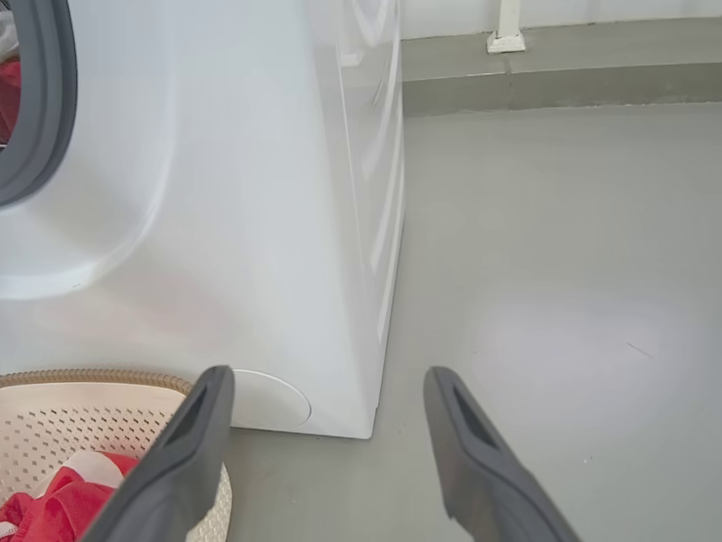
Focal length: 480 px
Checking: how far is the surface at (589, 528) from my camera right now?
around 40.6 cm

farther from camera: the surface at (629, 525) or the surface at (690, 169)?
the surface at (690, 169)

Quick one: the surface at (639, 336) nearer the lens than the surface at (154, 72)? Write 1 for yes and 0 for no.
0

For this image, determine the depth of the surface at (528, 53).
around 101.0 cm

